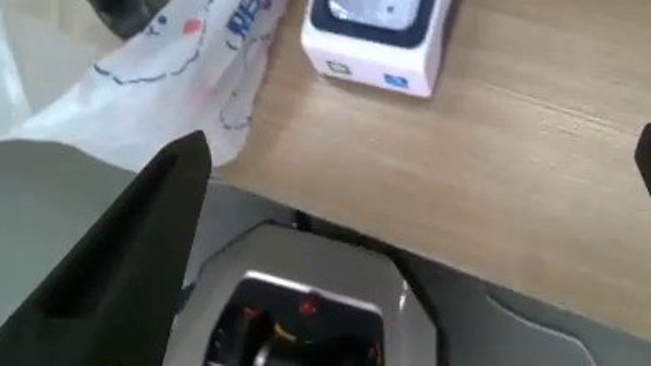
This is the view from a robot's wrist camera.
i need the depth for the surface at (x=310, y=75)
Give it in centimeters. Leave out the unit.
43.4
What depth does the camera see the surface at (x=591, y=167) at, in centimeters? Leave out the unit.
35.6
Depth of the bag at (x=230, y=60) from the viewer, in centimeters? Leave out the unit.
40.2
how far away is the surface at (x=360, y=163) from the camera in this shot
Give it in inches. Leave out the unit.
16.0
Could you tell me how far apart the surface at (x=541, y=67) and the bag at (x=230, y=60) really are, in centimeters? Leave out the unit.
22.5
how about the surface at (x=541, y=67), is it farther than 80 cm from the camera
No.
